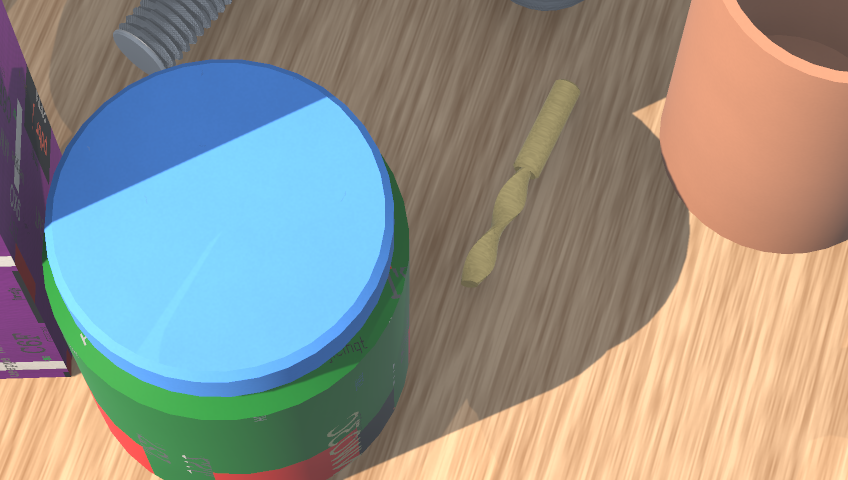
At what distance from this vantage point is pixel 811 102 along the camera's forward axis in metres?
0.505

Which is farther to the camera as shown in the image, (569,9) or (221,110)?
(569,9)

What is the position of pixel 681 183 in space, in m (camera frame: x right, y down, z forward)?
(0.073, -0.016, 0.593)

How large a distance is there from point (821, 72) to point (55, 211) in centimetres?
18.2

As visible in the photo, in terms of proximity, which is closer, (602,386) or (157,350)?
(157,350)

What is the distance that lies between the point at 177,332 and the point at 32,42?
6.73 inches

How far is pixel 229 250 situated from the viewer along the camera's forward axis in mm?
486

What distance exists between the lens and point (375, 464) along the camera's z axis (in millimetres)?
572

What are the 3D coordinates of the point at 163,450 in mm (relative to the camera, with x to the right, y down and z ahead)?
(-66, 53, 529)

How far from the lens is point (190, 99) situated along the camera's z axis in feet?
1.641

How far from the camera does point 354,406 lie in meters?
0.524

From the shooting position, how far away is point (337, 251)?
486 millimetres

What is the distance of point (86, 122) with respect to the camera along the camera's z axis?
49.9 centimetres

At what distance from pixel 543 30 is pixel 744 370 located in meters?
0.118

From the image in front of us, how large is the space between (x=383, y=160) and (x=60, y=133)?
5.23 inches

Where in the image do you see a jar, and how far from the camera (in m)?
[231, 273], 0.484 m

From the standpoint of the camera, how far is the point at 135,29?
0.593 m

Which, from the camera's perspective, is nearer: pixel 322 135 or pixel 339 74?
pixel 322 135
